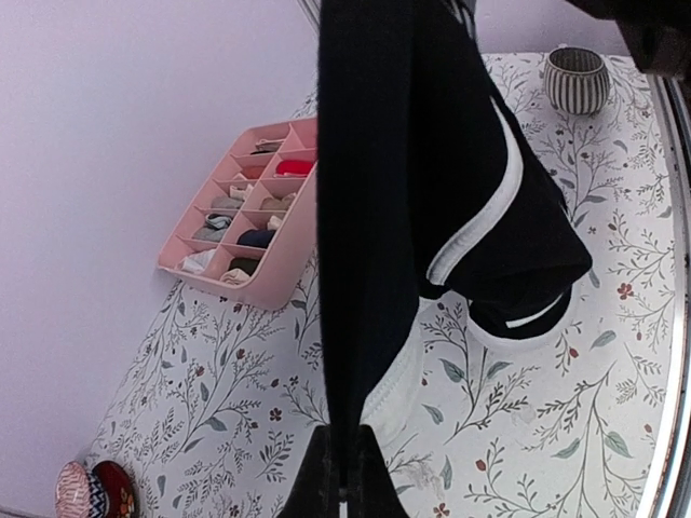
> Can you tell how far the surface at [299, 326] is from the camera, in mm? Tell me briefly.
The depth of the surface at [299, 326] is 443 millimeters.
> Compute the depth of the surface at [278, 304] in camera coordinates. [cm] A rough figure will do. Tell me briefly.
Looking through the camera, the surface at [278, 304] is about 46 centimeters away.
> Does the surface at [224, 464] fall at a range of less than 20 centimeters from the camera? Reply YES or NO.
NO
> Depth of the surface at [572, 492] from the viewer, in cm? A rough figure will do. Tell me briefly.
The estimated depth of the surface at [572, 492] from the camera is 22 centimeters.
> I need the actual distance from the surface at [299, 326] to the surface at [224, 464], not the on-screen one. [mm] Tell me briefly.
The Euclidean distance from the surface at [299, 326] to the surface at [224, 464] measures 197 millimeters.
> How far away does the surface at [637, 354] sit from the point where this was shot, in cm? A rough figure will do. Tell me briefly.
Looking through the camera, the surface at [637, 354] is about 25 centimeters away.
